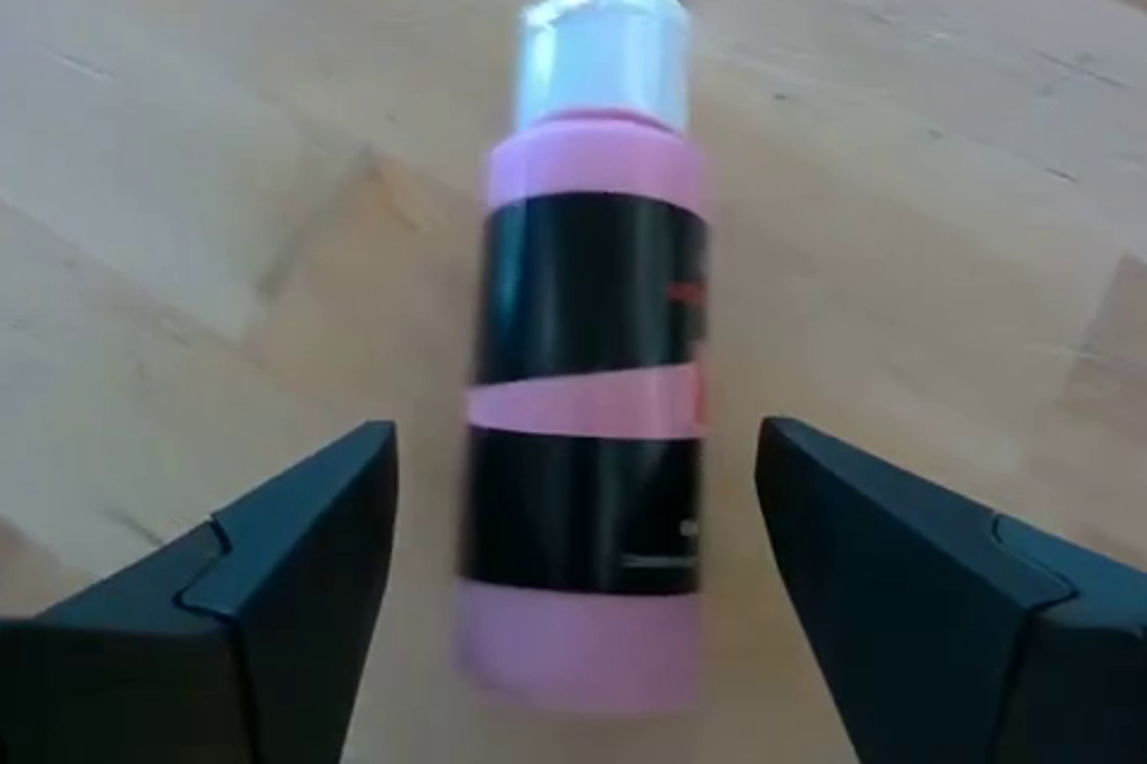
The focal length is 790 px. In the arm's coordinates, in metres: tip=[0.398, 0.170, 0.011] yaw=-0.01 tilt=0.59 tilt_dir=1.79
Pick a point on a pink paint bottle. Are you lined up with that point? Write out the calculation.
Pink paint bottle: at (578, 594)
Spot straight below the gripper: (598, 456)
Gap right in the picture ~ -0.002 m
Gap up in the picture ~ -0.016 m
Picture right, in the arm's axes = (cos(yaw), sin(yaw)) = (cos(-0.01), sin(-0.01)) = (1.000, -0.010)
Picture up, in the arm's axes = (-sin(yaw), cos(yaw)) = (0.010, 1.000)
Move = gap right * picture right + gap up * picture up = -0.002 * (1.000, -0.010) + (-0.016) * (0.010, 1.000) = (-0.002, -0.016) m
New position = tip + move = (0.398, 0.170) + (-0.002, -0.016) = (0.396, 0.154) m
Length of the move = sqrt((-0.002)**2 + (-0.016)**2) = 0.016 m
Lined up (within 0.02 m)? 0.016 < 0.02, so yes
